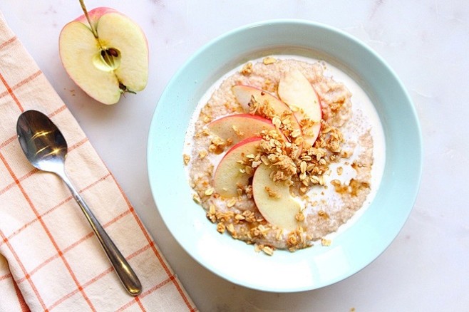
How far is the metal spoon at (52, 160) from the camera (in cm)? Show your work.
Opposite edges: (22, 112), (142, 291)
Real span across the line of sight ≈ 18.1 cm
Span in pixels = √((142 − 22)² + (291 − 112)²) = 216 px
Focal length ≈ 740 px
Depth = focal length × real span / span in pixels = 740 × 18.1 / 216 = 62.0 cm
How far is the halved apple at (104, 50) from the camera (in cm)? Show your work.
Opposite edges: (104, 7), (105, 104)
Real span across the line of sight ≈ 7.9 cm
Span in pixels = √((105 − 104)² + (104 − 7)²) = 97 px
Depth = focal length × real span / span in pixels = 740 × 7.9 / 97 = 60.3 cm
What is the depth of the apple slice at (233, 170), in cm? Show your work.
Opposite edges: (250, 137), (225, 197)
Real span across the line of sight ≈ 5.3 cm
Span in pixels = √((250 − 225)² + (197 − 137)²) = 65 px
Depth = focal length × real span / span in pixels = 740 × 5.3 / 65 = 60.3 cm
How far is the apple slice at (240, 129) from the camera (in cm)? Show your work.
Opposite edges: (207, 126), (274, 128)
Real span across the line of sight ≈ 5.4 cm
Span in pixels = √((274 − 207)² + (128 − 126)²) = 67 px
Depth = focal length × real span / span in pixels = 740 × 5.4 / 67 = 59.6 cm
